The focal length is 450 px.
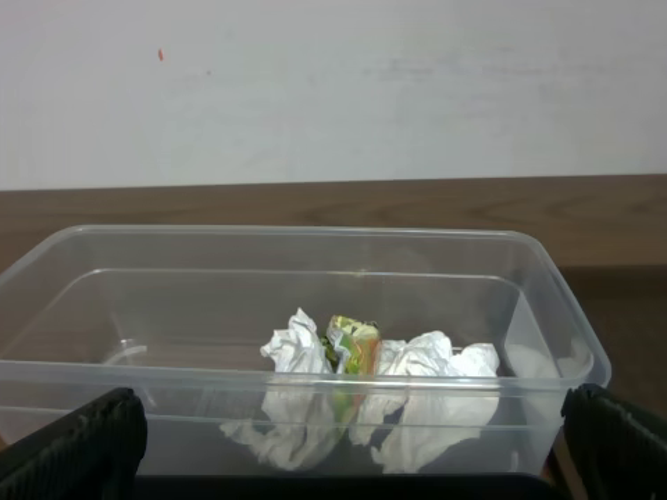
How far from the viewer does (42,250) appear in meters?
0.288

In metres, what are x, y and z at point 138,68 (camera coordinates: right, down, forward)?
(-0.236, -0.220, 0.554)

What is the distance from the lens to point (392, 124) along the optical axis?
580 mm

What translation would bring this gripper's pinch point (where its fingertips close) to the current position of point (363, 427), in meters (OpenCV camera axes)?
(0.012, 0.052, 0.122)

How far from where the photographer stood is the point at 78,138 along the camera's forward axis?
0.599 meters

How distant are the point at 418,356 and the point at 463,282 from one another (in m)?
0.067

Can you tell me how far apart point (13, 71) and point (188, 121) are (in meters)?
0.212

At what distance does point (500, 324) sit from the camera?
0.312 meters

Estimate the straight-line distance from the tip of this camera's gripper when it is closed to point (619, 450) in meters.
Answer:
0.051

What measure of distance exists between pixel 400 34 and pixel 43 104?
453 mm

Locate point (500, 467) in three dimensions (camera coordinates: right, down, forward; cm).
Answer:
(8.8, 11.4, 23.1)

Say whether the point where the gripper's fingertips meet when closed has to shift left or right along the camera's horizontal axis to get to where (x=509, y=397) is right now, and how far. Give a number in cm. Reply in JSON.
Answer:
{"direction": "right", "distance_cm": 7.3}

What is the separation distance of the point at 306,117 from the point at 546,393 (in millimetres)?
471

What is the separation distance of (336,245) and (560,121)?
43.5 cm

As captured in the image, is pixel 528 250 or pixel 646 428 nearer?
pixel 646 428

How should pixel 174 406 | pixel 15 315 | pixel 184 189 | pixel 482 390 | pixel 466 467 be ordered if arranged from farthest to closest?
pixel 184 189 → pixel 15 315 → pixel 466 467 → pixel 174 406 → pixel 482 390

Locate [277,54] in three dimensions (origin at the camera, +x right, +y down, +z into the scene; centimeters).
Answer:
(-6.7, -23.3, 54.2)

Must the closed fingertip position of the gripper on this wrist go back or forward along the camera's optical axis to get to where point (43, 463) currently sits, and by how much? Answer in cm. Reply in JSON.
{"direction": "back", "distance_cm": 2.8}

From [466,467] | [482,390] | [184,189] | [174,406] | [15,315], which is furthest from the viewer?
[184,189]

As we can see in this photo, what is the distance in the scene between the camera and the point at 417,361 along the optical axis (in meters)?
0.265

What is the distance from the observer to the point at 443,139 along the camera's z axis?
589mm

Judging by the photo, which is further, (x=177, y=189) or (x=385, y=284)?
(x=177, y=189)

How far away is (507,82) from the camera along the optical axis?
55.1 cm

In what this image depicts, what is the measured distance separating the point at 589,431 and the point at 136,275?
30.4 centimetres

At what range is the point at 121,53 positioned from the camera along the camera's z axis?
1.793ft

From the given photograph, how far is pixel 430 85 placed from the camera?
1.820 feet

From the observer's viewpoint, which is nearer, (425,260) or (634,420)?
(634,420)
